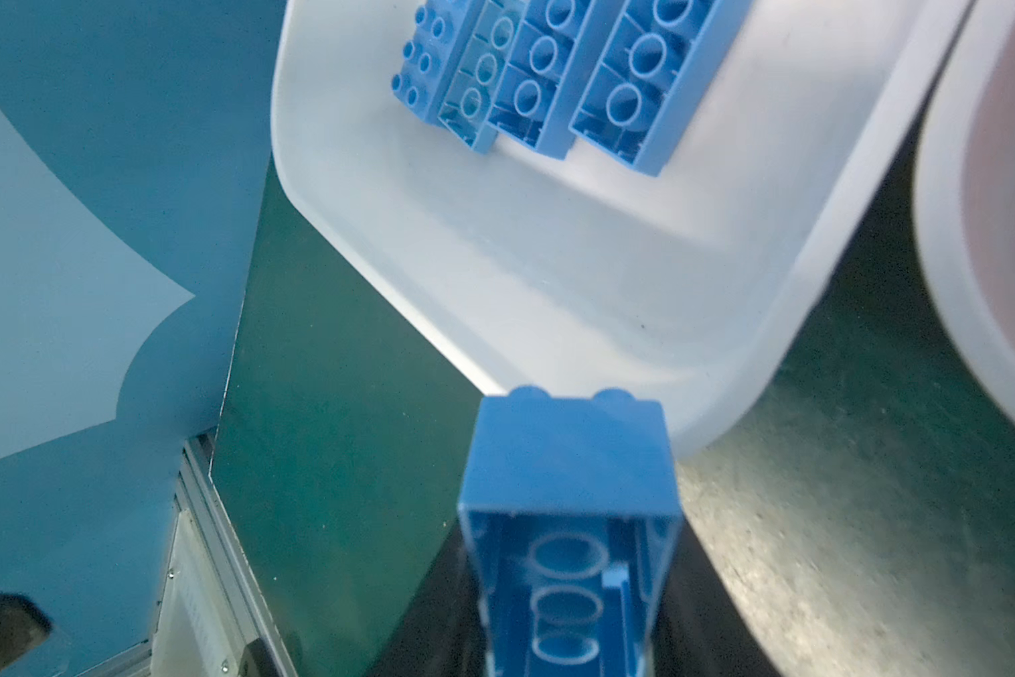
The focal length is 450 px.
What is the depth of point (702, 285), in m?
0.152
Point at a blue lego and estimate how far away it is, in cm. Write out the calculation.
Pixel: (569, 492)
Opposite edges: (464, 539), (676, 539)
Apparent size = 676 - 464 = 212 px
Real size: about 3.0 cm
Distance = focal length * real size / apparent size = 450 * 3.0 / 212 = 6.4 cm
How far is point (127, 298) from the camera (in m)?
0.365
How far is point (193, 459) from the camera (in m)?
0.455
